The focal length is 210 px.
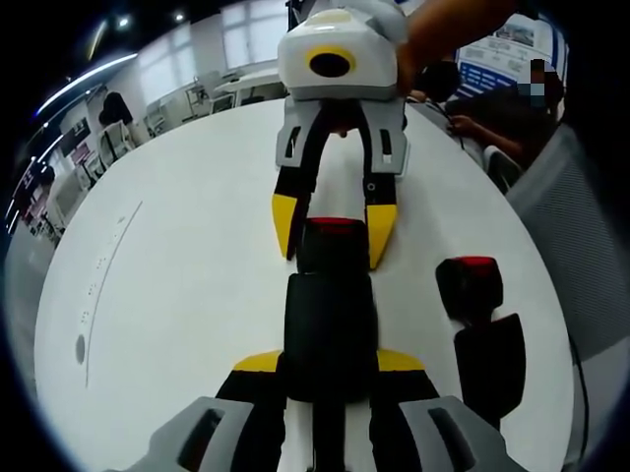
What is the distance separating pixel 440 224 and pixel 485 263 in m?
0.071

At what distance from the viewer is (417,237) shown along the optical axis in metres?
0.172

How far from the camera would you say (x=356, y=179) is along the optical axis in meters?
0.222

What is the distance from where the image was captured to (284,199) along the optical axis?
5.89 inches

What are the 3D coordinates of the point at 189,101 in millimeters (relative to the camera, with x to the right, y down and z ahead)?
(-2376, -2644, 2389)

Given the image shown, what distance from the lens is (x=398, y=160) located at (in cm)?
13.0

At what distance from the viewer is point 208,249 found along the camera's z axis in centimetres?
17.3

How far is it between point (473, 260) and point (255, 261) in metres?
0.170

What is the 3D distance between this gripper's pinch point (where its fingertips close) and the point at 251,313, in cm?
6.2

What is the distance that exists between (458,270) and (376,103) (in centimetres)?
13.4

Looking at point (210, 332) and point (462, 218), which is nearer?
point (210, 332)

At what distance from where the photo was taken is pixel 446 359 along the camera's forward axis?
11.2 cm

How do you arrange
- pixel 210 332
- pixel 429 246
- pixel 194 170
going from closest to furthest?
pixel 210 332 < pixel 429 246 < pixel 194 170

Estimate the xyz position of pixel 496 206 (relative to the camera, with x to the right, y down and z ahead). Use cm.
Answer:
(22.7, -5.9, 19.9)

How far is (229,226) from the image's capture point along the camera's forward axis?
188 millimetres

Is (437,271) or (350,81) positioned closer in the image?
(350,81)

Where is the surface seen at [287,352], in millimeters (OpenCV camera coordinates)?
(-18, 51, 95)

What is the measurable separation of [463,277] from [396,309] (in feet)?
0.172

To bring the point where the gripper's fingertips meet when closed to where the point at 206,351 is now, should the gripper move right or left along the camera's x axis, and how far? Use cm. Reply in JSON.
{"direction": "left", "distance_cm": 8.9}

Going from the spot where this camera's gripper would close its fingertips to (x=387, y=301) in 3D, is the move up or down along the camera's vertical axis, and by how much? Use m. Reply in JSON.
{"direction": "up", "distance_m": 0.022}

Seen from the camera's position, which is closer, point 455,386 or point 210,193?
point 455,386

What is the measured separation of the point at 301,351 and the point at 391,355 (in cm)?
4.4

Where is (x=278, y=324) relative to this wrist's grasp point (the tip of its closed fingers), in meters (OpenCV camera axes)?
(-0.035, -0.008, 0.018)

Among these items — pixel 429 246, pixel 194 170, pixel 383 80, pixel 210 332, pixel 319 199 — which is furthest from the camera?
pixel 194 170

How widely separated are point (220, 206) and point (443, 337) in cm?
24.3

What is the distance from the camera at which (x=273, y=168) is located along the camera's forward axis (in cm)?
24.3

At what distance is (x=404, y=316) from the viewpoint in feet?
0.438
